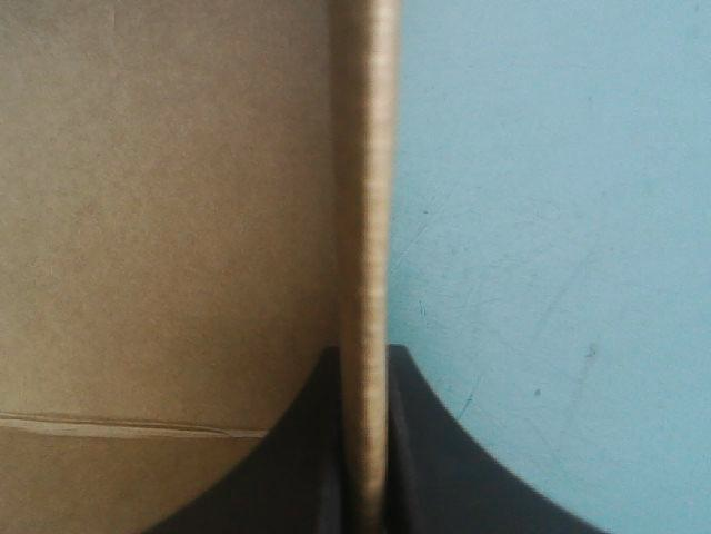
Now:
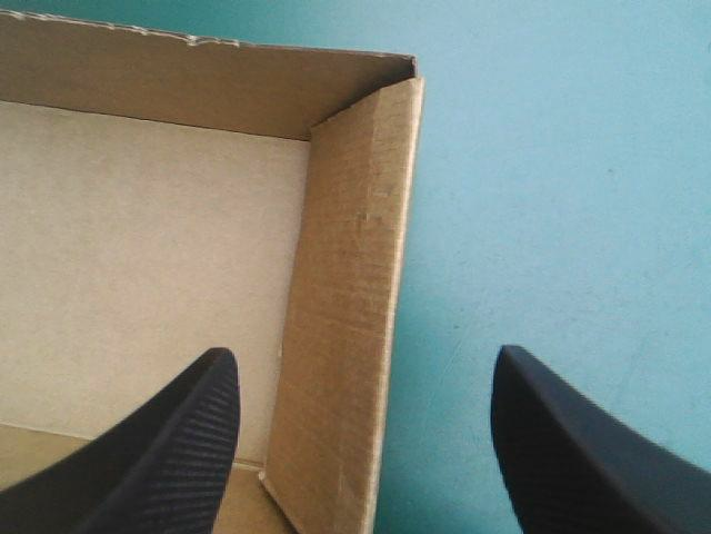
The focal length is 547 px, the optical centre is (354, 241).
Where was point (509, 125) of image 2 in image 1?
[508, 41]
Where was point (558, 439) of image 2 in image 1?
on the gripper
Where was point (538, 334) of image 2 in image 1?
[497, 231]
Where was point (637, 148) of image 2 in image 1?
[616, 84]
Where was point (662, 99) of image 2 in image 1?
[647, 45]
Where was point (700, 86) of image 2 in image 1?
[682, 40]
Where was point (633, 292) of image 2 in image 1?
[589, 209]
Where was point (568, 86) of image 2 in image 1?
[566, 17]
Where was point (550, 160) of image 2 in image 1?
[538, 80]
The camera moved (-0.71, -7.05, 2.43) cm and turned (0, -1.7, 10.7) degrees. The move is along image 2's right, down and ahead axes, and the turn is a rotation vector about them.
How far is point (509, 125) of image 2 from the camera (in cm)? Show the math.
In image 1: (508, 41)
Lens distortion: small
With the camera's turn undone = (508, 41) rotated by (0, 1.7, -10.7) degrees = (485, 13)
Disparity in y = 13 - 125 = -112 px
Pixels from centre = 13 - 241 = -228 px
Depth = (focal length * move down - pixels from centre * move ahead) / disparity = (547 * (-7.05) - (-228) * 2.43) / (-112) = (-3856.35 - (-554.04)) / (-112) = -3302.31 / (-112) = 29.5 cm
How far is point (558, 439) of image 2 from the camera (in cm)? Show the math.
In image 1: it moves with the camera, so can't triangulate
Depth ≈ 8.7 cm
